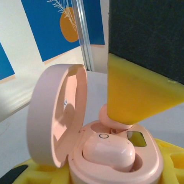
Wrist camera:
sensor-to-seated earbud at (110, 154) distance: 5.6 cm
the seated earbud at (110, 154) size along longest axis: 2.0 cm
